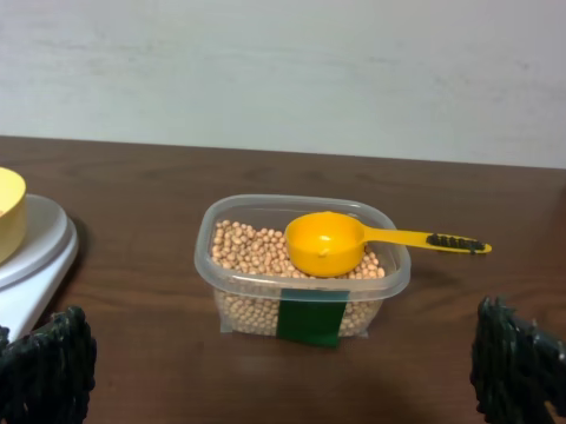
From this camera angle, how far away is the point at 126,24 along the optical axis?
50.7cm

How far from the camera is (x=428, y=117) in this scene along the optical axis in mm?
616

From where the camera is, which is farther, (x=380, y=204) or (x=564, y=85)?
(x=564, y=85)

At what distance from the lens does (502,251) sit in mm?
433

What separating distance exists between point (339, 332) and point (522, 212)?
0.38 meters

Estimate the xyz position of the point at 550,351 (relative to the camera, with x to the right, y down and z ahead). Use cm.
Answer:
(4.8, 2.5, 6.9)

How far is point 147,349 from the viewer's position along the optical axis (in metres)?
0.28

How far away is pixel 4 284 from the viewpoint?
279 mm

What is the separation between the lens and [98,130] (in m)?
0.58

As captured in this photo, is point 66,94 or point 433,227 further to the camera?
point 66,94

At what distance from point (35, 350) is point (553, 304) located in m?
0.42

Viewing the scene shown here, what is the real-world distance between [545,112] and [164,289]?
0.65m

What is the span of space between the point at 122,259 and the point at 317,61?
1.264ft

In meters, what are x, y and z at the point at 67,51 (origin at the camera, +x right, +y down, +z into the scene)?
(-0.297, -0.222, 0.517)

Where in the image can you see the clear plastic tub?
(244, 309)

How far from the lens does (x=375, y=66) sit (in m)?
0.57

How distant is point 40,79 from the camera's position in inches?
21.01

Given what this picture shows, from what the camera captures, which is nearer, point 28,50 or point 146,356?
point 146,356
